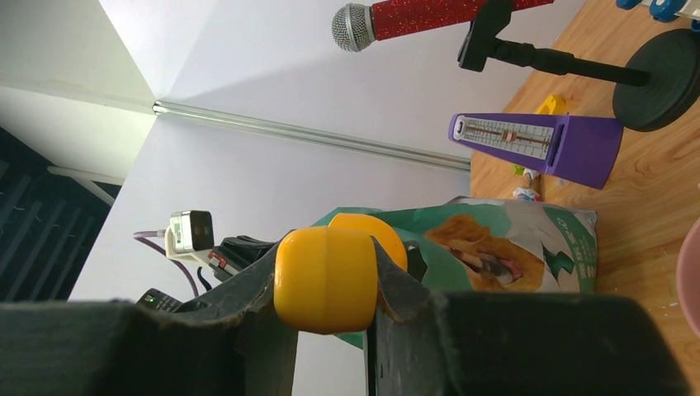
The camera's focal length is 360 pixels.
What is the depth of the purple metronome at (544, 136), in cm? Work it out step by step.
Actual size ≈ 19.8 cm
Edge pixels: (462, 113), (616, 156)
Size in the image = √((616 − 462)² + (156 − 113)²) = 160 px
Distance from the camera = focal length × actual size / size in the image = 360 × 19.8 / 160 = 44.5 cm
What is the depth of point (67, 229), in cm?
225.3
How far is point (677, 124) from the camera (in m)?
0.367
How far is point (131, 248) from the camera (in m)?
0.886
